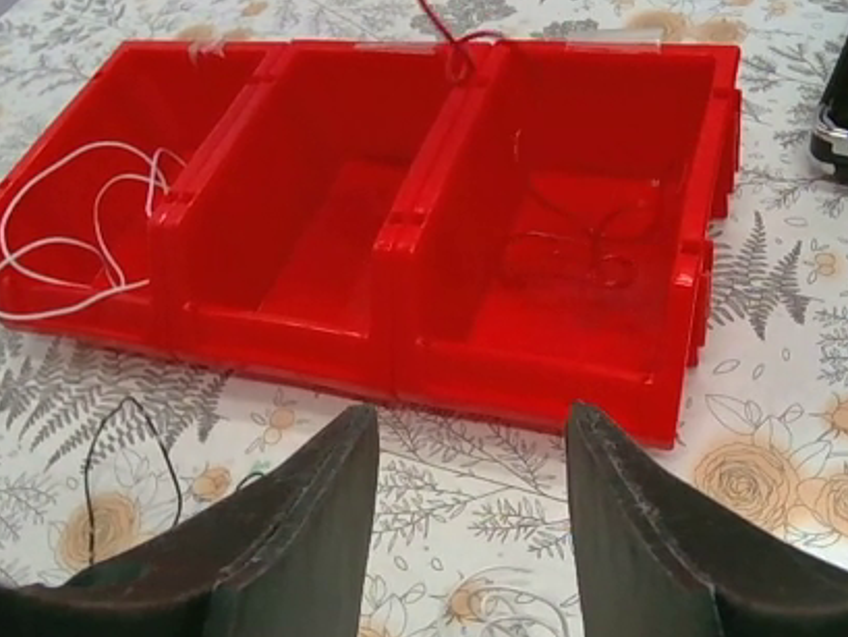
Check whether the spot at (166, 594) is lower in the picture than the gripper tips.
yes

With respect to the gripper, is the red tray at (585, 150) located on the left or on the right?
right

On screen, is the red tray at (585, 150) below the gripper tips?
no

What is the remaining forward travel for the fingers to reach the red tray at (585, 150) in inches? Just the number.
10.4

